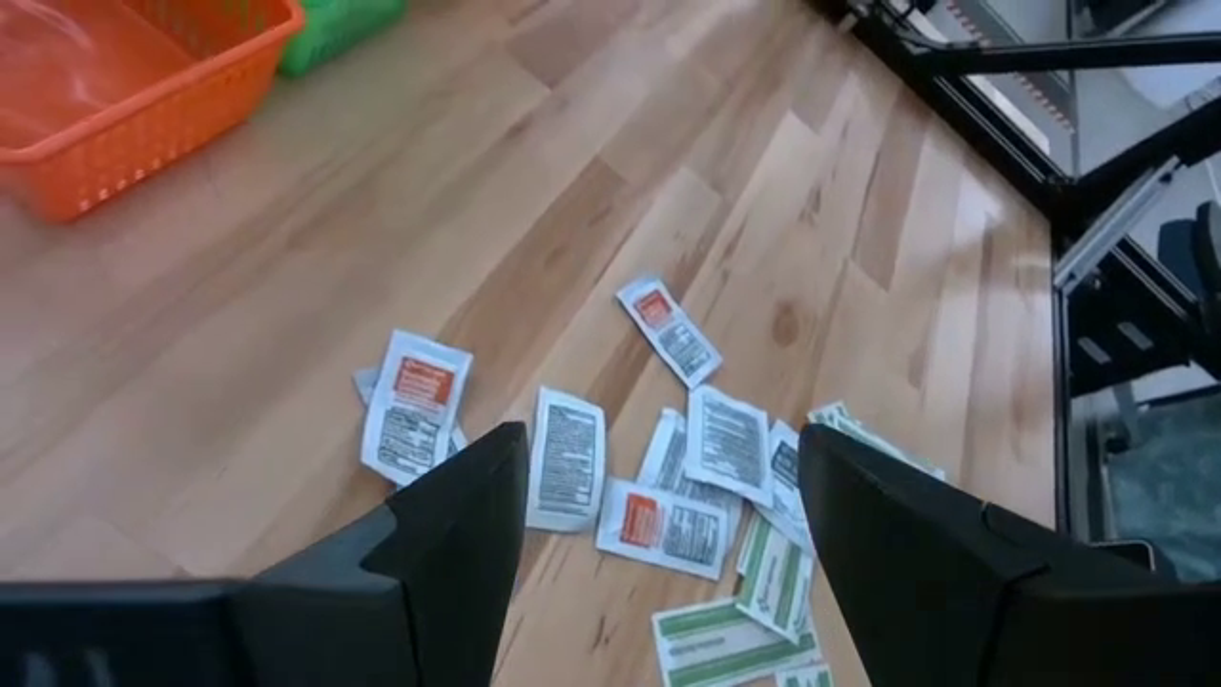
Q: What's the real length of the white printed packet at (672, 333), longest dimension (centimeters)? Digits only.
A: 6.4
Q: Can you tell how far the orange basket at (134, 75) is from the camera (centimeters)? Digits only.
A: 24.7
